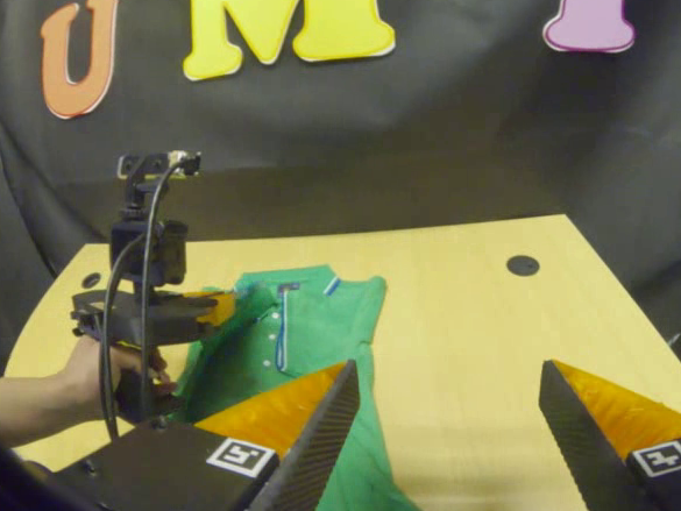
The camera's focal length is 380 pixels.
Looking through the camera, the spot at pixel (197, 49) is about four hundred eighty-one millimetres away.
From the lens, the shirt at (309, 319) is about five hundred twelve millimetres away.
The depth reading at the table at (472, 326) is four hundred sixty millimetres.
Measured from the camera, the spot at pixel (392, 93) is four hundred eighty millimetres away.
